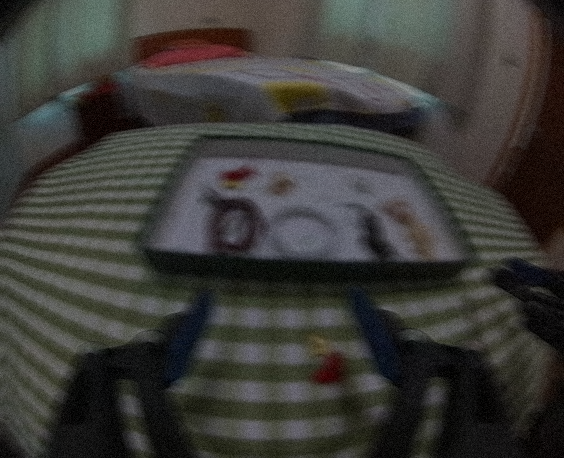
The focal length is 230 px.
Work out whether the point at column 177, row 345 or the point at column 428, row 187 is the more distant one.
point at column 428, row 187

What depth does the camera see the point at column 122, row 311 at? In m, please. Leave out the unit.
0.146

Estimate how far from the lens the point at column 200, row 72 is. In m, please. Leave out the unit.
0.641

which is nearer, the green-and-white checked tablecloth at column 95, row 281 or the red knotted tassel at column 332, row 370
red knotted tassel

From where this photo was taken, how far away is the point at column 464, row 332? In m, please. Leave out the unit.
0.154

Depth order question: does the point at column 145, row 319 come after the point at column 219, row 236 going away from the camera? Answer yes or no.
no

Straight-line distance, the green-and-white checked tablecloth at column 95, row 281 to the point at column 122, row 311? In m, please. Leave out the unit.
0.051

